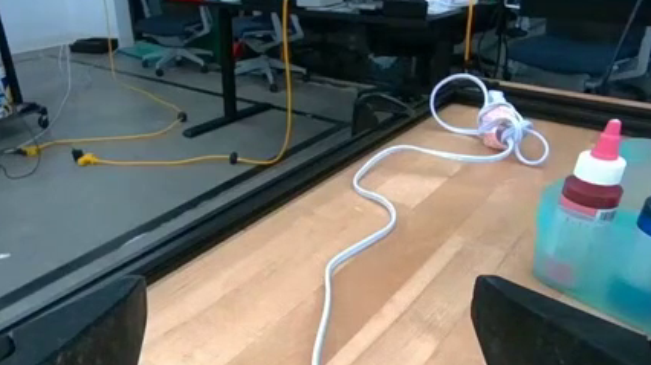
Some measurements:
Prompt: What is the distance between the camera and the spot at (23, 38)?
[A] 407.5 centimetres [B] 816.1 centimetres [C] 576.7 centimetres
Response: [A] 407.5 centimetres

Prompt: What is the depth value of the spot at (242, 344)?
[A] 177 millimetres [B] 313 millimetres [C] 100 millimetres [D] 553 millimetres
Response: [B] 313 millimetres

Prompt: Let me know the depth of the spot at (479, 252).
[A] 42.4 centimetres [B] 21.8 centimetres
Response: [A] 42.4 centimetres

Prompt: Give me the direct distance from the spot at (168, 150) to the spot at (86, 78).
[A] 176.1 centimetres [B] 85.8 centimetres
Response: [A] 176.1 centimetres

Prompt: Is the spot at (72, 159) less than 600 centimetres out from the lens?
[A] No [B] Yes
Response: [B] Yes

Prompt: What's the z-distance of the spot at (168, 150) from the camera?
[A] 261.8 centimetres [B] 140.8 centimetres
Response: [A] 261.8 centimetres

